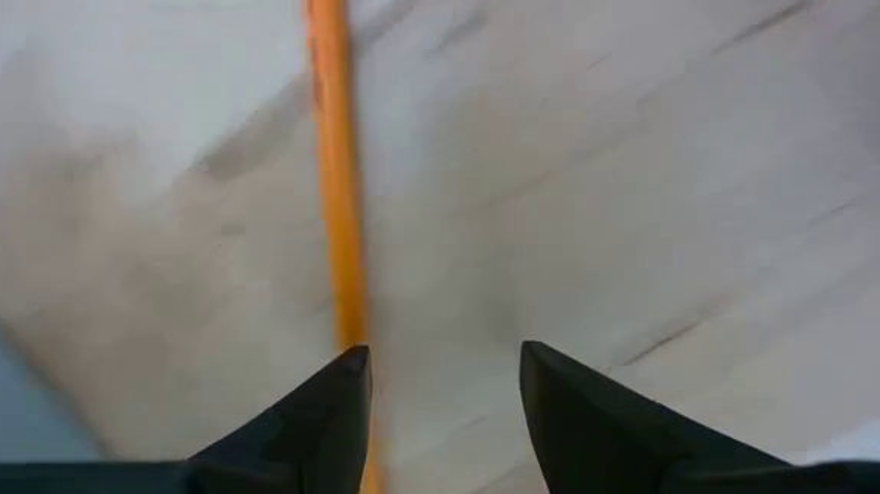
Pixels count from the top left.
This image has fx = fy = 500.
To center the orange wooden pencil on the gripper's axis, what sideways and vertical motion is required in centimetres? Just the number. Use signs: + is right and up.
(-2.4, 6.7)
